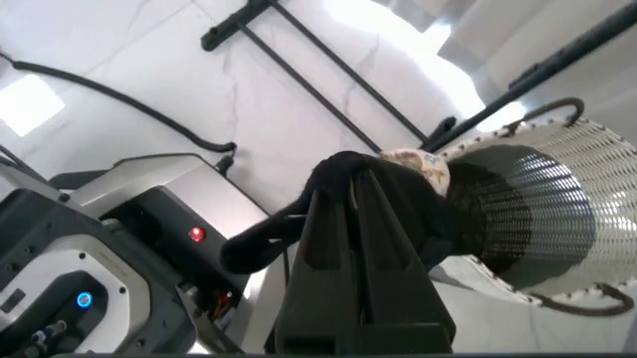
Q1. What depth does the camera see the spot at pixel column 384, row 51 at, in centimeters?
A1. Approximately 109.5cm.

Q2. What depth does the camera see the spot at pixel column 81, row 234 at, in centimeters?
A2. Approximately 37.4cm.

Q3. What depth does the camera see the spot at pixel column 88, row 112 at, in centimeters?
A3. Approximately 88.8cm.

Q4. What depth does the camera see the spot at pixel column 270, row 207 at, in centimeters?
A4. Approximately 92.1cm.

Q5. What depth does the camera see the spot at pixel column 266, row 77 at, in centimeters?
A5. Approximately 101.7cm.

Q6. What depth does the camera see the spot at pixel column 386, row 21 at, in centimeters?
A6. Approximately 109.0cm.

